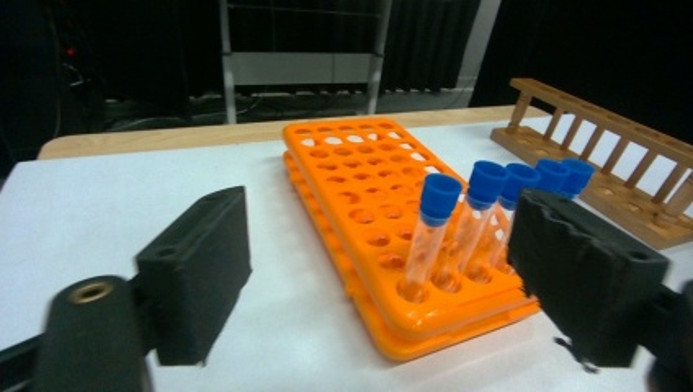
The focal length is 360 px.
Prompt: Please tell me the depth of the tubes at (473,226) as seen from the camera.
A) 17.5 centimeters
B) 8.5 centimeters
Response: A) 17.5 centimeters

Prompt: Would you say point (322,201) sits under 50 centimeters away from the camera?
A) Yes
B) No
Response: A) Yes

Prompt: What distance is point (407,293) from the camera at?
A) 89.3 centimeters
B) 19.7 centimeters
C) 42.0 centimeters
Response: B) 19.7 centimeters

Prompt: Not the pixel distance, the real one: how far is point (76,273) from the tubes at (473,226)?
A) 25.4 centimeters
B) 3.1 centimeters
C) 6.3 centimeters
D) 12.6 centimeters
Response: A) 25.4 centimeters

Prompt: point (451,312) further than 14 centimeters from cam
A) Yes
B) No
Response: A) Yes

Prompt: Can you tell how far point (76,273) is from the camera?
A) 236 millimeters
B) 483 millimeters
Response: A) 236 millimeters

